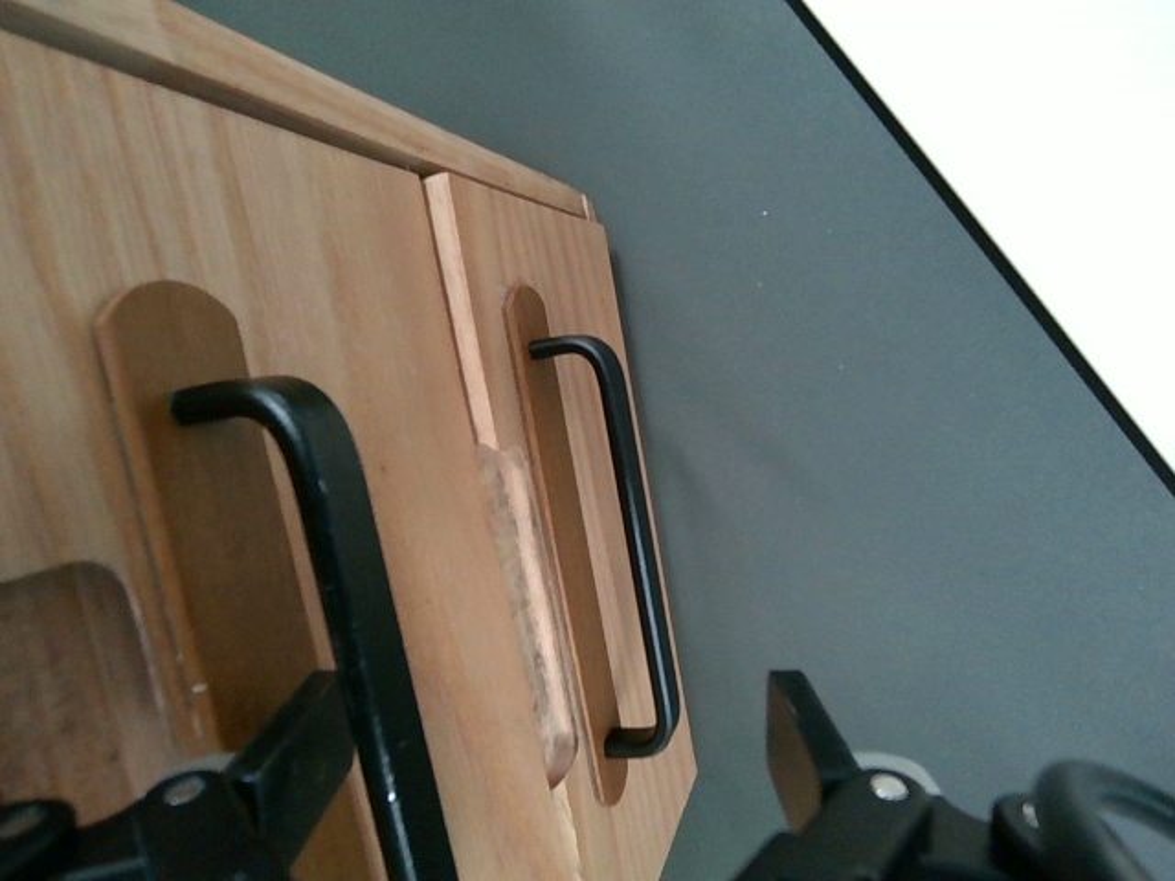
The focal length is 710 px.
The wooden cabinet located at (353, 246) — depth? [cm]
About 19.9 centimeters.
